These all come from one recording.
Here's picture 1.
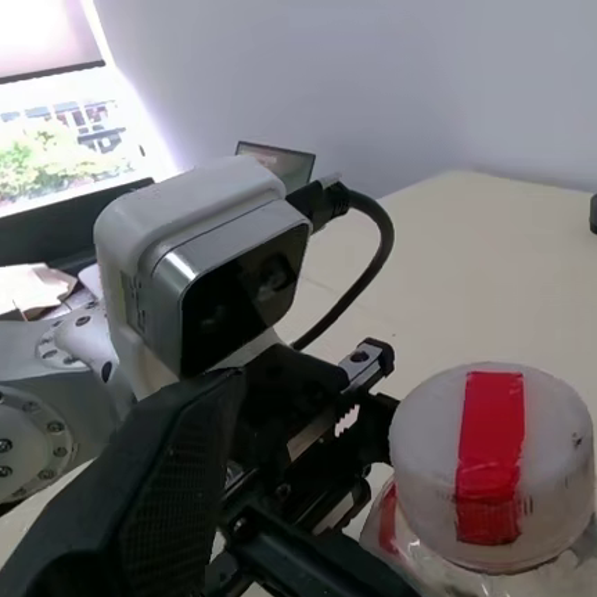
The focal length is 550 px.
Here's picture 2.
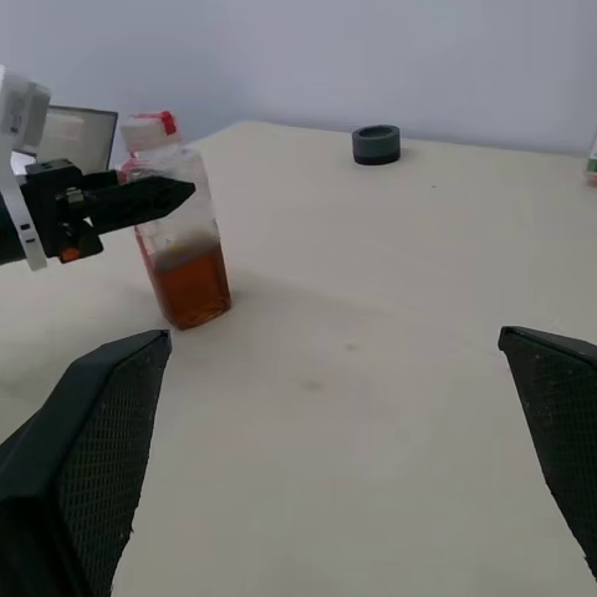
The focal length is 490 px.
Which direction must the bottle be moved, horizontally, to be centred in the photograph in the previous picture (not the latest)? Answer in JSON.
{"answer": "left"}
